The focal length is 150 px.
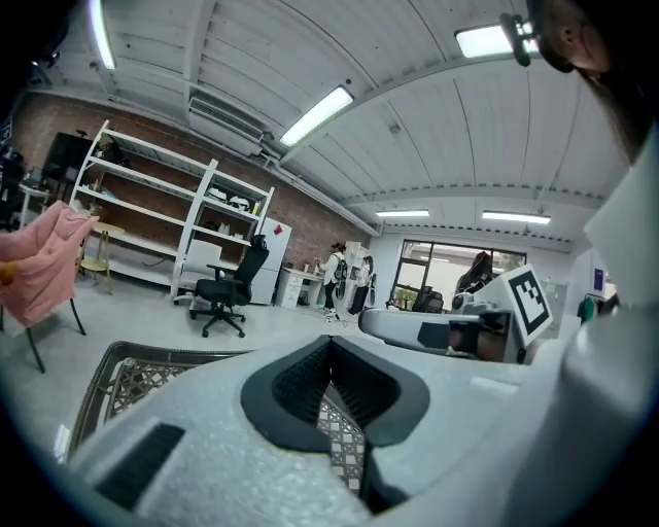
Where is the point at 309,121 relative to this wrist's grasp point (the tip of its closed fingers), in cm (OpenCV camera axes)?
(-23.3, -161.0, 129.3)

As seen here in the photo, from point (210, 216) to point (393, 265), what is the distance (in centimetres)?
494.7

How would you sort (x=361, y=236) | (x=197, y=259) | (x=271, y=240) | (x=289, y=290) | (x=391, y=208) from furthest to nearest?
1. (x=361, y=236)
2. (x=391, y=208)
3. (x=289, y=290)
4. (x=271, y=240)
5. (x=197, y=259)

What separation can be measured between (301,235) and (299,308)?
1653 millimetres

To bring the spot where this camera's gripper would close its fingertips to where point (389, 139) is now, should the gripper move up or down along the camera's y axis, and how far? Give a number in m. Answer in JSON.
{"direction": "up", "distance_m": 1.698}

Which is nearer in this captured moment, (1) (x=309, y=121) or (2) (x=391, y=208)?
(1) (x=309, y=121)

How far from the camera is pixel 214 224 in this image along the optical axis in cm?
205.7

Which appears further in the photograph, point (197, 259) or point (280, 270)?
point (280, 270)

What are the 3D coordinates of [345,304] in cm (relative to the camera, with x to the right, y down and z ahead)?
(41.2, 114.4, 391.5)

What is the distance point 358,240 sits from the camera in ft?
16.53

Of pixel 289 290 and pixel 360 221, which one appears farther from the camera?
pixel 360 221

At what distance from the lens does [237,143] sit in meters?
2.04

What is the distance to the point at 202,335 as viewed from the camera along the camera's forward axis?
1.19 metres

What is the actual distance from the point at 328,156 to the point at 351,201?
4.812 ft

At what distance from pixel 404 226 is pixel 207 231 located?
493.1 centimetres

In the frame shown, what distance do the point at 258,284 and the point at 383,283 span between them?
3.86 meters

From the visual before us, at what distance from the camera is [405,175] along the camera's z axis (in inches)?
92.91

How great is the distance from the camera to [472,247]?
3369 mm

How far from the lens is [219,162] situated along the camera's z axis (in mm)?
2169

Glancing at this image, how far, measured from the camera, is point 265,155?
7.628ft

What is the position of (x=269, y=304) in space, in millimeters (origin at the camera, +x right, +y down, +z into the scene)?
(-1070, 788, 2609)

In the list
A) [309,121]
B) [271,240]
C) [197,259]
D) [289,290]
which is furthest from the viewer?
[289,290]

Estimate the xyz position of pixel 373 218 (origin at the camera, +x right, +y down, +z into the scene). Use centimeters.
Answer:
(140.6, -133.0, 481.0)

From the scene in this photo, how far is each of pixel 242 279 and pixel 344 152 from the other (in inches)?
95.95

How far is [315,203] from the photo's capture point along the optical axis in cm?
370.9

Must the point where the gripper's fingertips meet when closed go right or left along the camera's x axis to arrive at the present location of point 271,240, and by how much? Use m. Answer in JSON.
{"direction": "left", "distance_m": 0.979}

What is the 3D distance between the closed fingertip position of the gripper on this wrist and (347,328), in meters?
2.95
